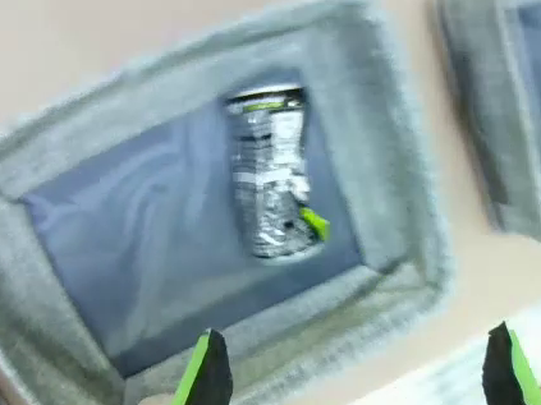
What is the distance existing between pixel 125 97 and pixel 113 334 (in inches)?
6.61

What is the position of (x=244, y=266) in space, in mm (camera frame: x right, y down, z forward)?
(-19, 46, 335)

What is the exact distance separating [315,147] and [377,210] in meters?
0.066

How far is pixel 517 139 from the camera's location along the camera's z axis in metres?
0.291

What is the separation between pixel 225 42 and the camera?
0.261m

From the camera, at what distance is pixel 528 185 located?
0.299 meters

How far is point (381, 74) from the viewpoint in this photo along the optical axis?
274mm

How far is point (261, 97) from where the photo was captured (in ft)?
0.903

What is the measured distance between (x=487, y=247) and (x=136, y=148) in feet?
1.007

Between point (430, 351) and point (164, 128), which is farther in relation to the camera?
point (430, 351)

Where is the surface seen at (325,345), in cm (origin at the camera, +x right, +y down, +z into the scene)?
(3.6, 9.7, 30.3)

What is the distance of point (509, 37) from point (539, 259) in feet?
0.813

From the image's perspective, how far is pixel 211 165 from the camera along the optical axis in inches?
12.52

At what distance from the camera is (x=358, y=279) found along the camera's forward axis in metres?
0.349

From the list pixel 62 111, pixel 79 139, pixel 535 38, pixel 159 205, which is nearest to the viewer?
pixel 62 111

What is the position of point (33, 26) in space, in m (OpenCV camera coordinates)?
(-0.168, -0.122, 0.279)

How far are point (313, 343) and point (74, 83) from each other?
0.245 m

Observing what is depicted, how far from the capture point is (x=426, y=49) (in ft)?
1.111

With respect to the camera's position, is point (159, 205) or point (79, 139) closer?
point (79, 139)

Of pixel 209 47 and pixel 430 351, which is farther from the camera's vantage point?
pixel 430 351

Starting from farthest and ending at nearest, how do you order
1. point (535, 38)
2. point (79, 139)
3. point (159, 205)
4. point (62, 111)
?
point (535, 38) > point (159, 205) > point (79, 139) > point (62, 111)

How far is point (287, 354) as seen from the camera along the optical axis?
318mm

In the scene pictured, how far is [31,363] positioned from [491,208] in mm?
377
